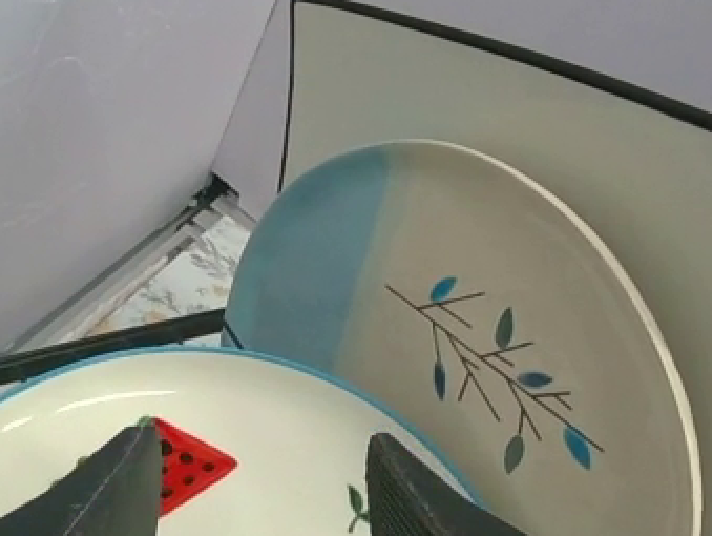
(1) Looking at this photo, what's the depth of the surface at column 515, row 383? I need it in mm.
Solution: 251 mm.
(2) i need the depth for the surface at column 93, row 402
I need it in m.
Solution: 0.265 m.
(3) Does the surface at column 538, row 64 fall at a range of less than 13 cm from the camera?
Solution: No.
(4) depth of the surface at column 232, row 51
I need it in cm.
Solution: 65.6 cm.
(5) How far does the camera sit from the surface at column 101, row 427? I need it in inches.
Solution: 10.3 in.
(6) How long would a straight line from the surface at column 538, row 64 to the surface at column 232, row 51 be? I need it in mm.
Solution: 445 mm.
